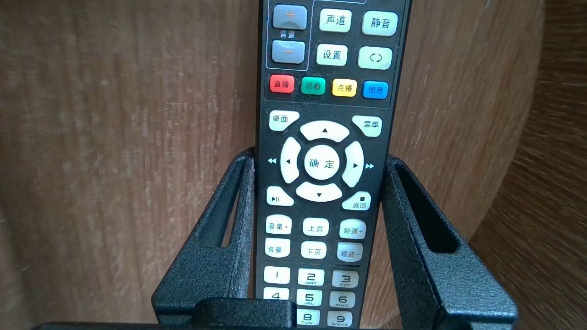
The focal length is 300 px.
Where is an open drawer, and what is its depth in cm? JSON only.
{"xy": [114, 160], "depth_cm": 14.0}
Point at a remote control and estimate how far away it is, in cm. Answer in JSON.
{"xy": [321, 138], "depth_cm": 10.3}
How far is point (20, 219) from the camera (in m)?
0.147
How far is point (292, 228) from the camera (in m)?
0.115
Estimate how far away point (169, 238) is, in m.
0.158
